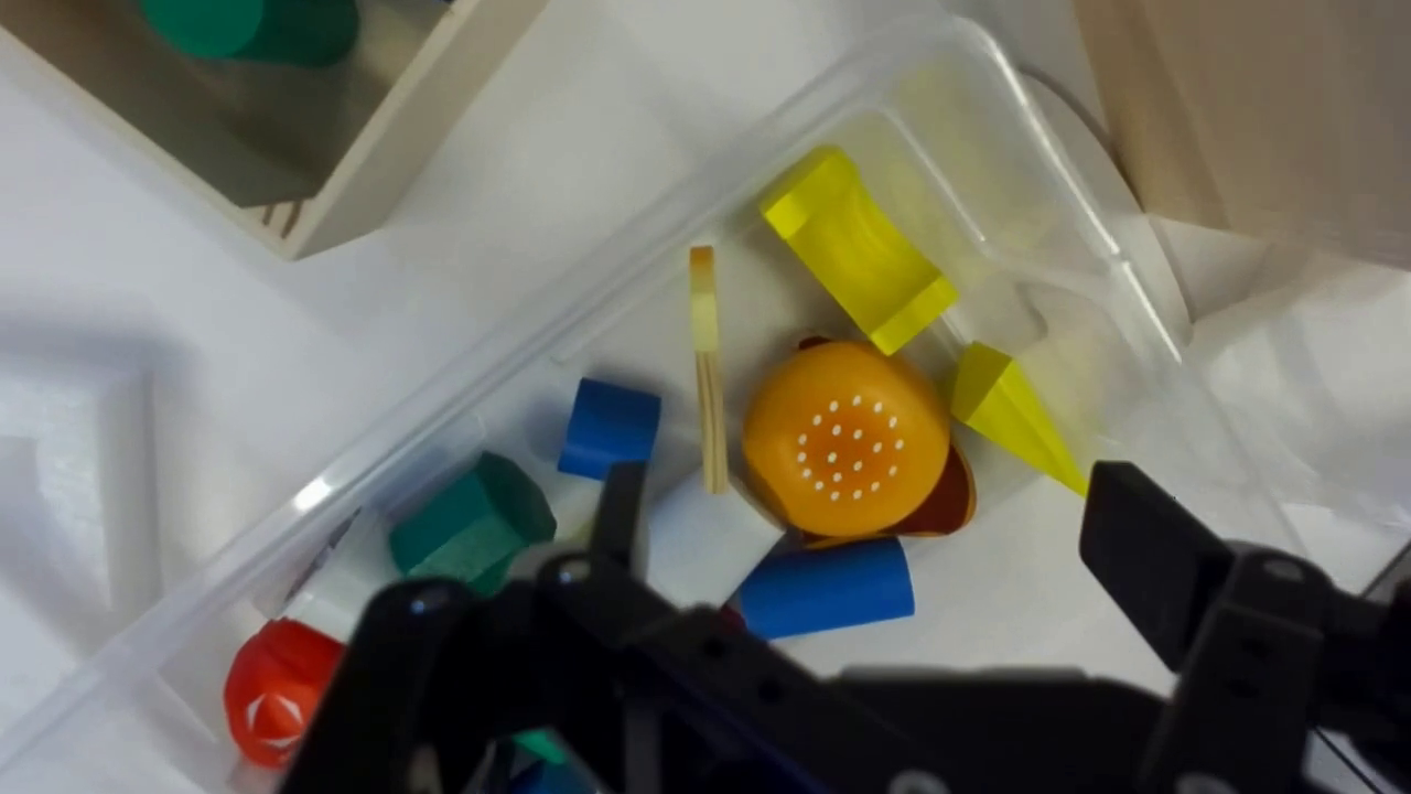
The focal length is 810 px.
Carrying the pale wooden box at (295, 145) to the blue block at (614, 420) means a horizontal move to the right in the frame.
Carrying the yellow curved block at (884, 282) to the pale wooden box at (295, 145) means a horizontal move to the left in the frame.
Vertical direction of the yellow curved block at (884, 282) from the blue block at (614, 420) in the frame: up
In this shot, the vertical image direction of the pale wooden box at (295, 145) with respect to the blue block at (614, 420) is up.
